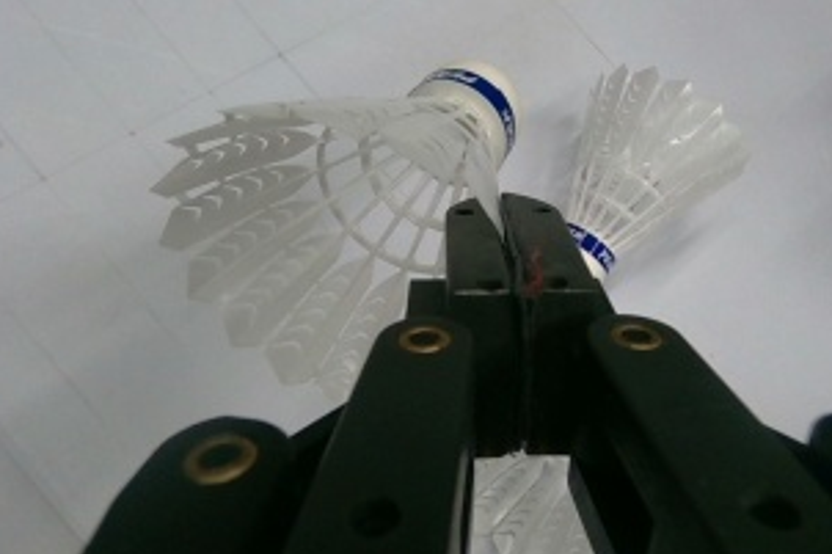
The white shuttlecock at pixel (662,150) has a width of 2 in.
